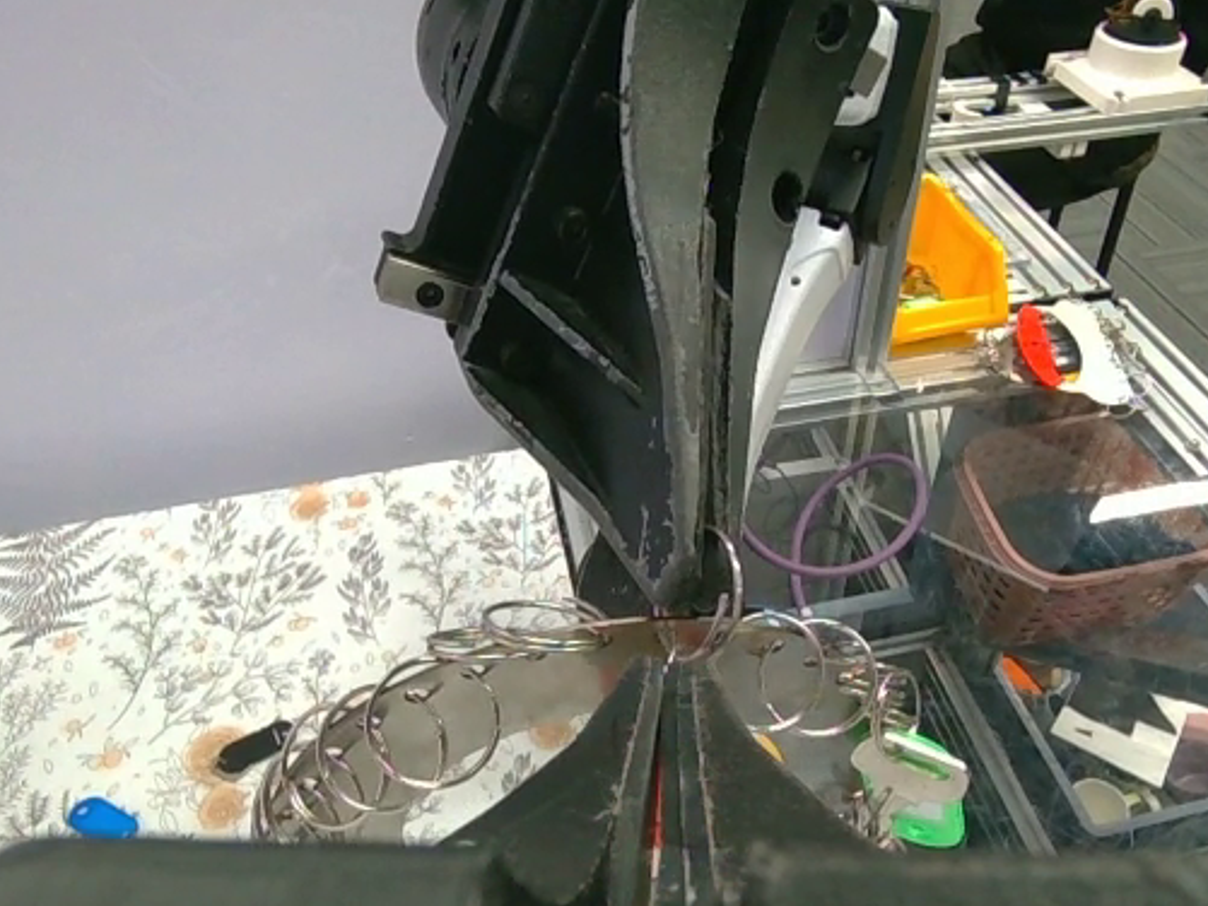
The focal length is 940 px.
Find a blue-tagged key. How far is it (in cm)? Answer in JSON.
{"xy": [92, 815], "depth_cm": 55.1}
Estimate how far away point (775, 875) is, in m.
0.033
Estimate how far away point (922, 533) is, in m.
0.716
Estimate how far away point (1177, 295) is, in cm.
245.9
